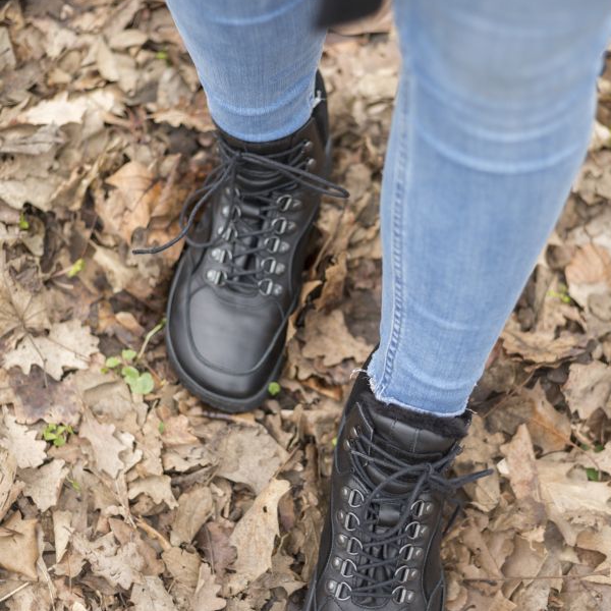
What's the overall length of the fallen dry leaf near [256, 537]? Best guess, 103 millimeters.
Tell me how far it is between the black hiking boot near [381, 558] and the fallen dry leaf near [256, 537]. ~118 millimeters
